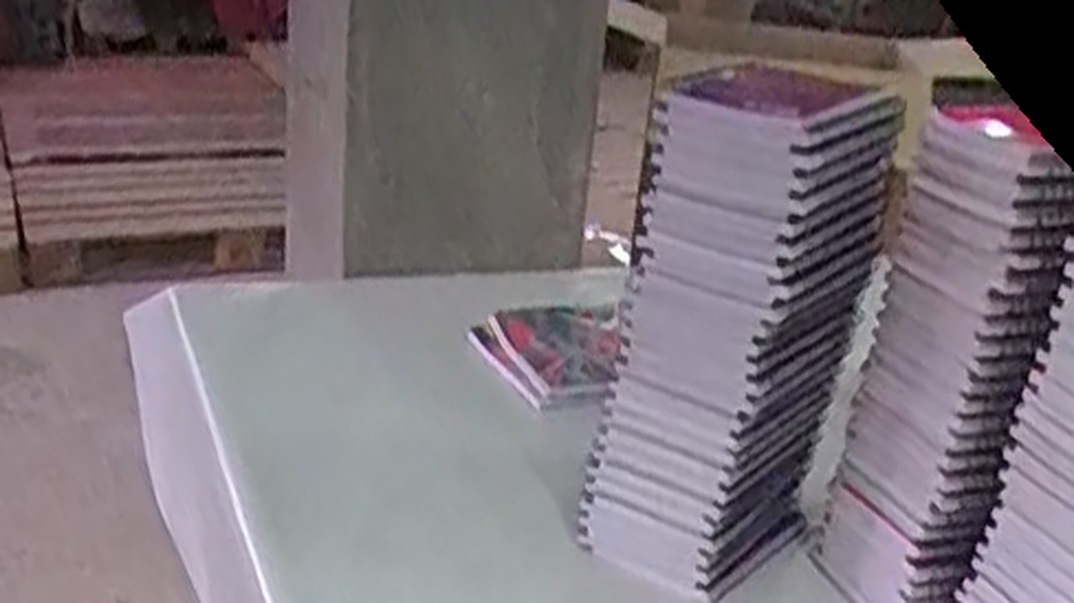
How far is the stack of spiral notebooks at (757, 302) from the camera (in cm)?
72.8
